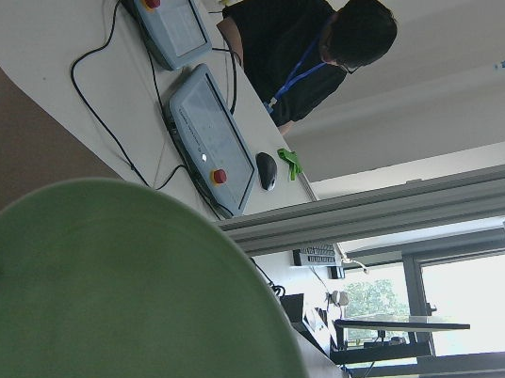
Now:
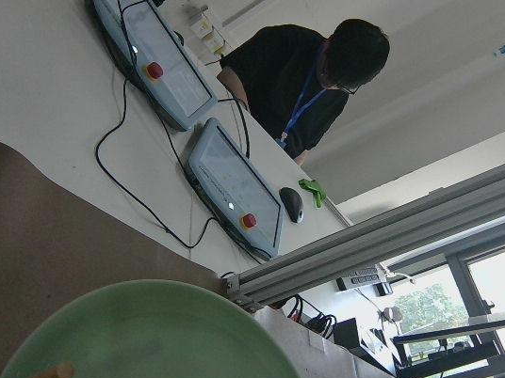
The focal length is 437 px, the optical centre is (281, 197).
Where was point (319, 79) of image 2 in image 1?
[320, 51]
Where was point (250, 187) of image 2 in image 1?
[227, 143]
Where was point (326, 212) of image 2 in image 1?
[298, 186]
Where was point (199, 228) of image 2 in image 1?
[166, 172]
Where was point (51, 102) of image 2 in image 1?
[32, 4]
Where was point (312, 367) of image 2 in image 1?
hidden
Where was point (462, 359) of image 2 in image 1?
[394, 353]
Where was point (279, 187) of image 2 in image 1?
[257, 151]
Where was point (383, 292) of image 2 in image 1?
[336, 276]
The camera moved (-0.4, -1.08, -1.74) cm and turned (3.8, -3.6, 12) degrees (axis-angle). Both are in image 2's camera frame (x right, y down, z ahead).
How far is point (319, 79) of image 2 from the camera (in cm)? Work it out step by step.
In image 1: (320, 51)
Lens distortion: small
With the camera's turn undone = (320, 51) rotated by (-3.8, 3.6, -12) degrees = (319, 74)
Disparity in y = 74 - 79 = -5 px, too small to triangulate
Depth ≈ 149.2 cm
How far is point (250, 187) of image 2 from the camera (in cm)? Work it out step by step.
In image 1: (227, 143)
Lens distortion: small
With the camera's turn undone = (227, 143) rotated by (-3.8, 3.6, -12) degrees = (248, 182)
Disparity in y = 182 - 187 = -5 px, too small to triangulate
Depth ≈ 100.8 cm
